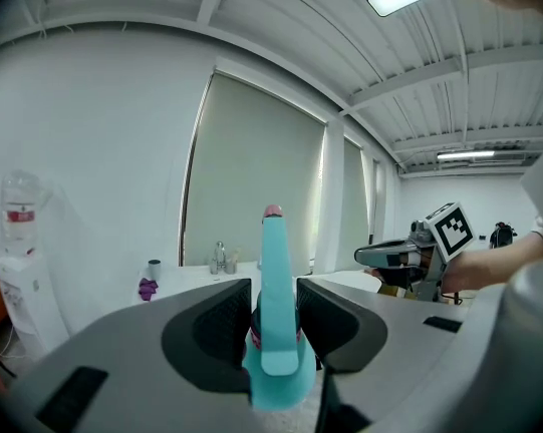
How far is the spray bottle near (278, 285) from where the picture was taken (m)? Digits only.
0.074
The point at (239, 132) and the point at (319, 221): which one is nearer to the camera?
point at (239, 132)
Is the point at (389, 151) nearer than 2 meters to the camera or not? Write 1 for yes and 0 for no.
0
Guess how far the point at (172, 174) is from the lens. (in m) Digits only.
0.873
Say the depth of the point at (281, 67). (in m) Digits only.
1.157
